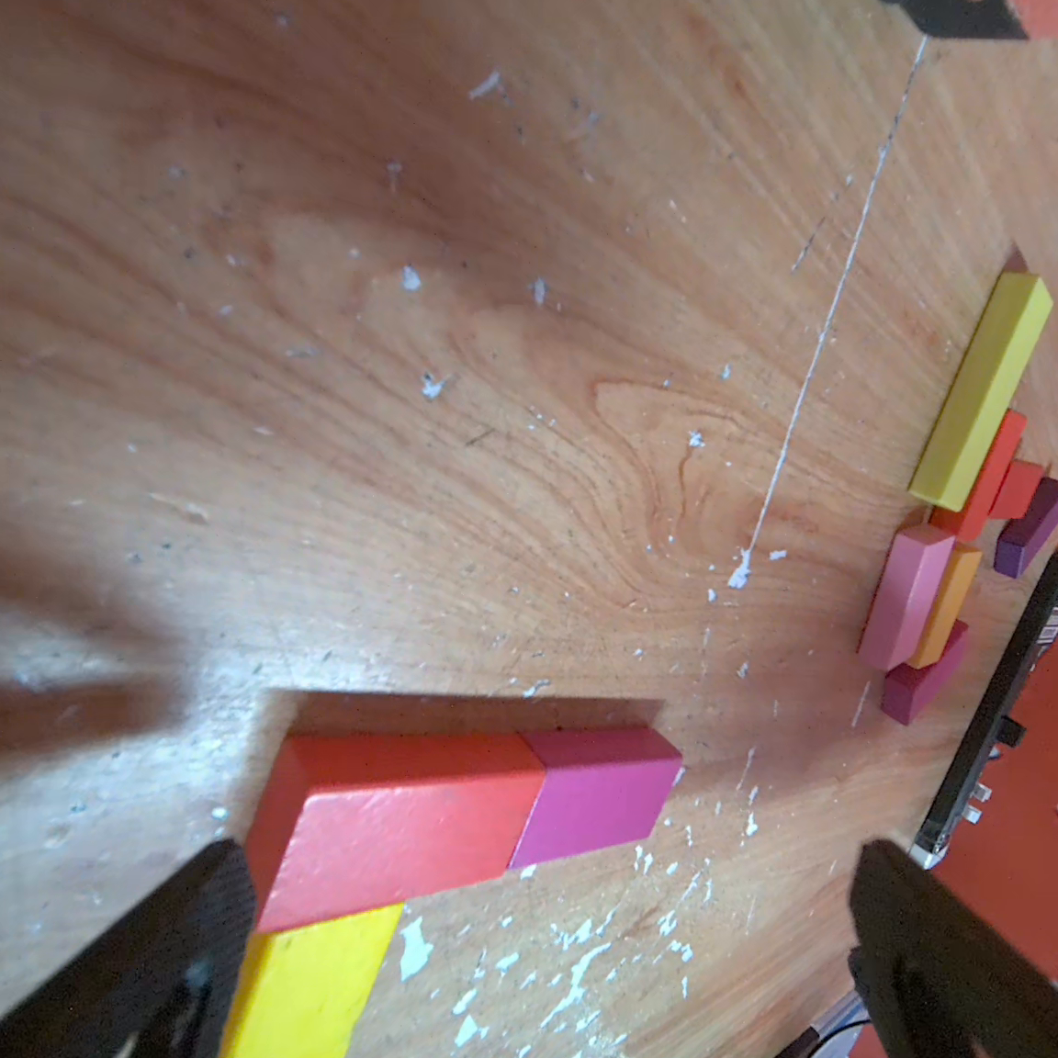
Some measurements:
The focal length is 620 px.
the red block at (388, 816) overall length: 6.1 cm.
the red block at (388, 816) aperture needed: 3.4 cm.
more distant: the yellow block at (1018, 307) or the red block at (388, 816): The yellow block.
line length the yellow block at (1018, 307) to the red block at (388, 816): 28.1 cm.
